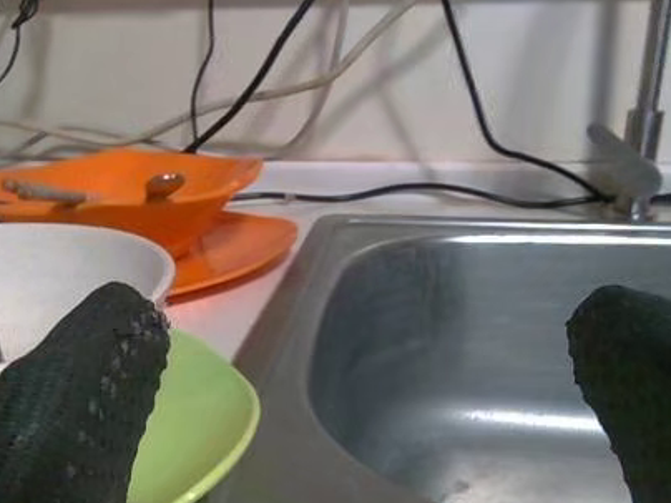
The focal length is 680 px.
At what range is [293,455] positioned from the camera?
0.242 meters

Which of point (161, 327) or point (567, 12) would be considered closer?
point (161, 327)

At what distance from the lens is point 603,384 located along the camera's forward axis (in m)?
0.093

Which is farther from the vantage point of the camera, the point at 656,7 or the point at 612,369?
the point at 656,7

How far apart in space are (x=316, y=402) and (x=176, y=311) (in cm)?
11.2

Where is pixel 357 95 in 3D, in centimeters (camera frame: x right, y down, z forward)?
(2.0, -14.0, 61.3)

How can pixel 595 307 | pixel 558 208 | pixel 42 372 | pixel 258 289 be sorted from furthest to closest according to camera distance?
pixel 558 208 > pixel 258 289 > pixel 595 307 > pixel 42 372

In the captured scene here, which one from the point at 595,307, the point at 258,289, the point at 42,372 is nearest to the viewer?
the point at 42,372

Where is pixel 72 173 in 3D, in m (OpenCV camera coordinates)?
(-0.200, -0.059, 0.506)

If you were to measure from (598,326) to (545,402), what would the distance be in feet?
1.599

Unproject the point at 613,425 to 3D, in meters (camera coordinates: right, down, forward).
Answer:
(0.038, 0.024, 0.092)

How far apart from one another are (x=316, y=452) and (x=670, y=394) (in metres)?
0.183

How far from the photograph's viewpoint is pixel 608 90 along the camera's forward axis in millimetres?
584

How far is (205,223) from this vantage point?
433mm

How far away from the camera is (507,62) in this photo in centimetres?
58.9

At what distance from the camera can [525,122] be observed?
1.974 feet

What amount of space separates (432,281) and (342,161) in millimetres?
169

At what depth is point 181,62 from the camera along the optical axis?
620mm

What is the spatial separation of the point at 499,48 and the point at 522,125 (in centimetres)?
6.9

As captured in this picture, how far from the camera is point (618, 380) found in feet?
0.292

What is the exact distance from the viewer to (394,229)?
0.533m

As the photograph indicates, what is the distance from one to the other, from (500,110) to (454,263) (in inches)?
6.44

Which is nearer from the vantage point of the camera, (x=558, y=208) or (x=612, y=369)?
(x=612, y=369)
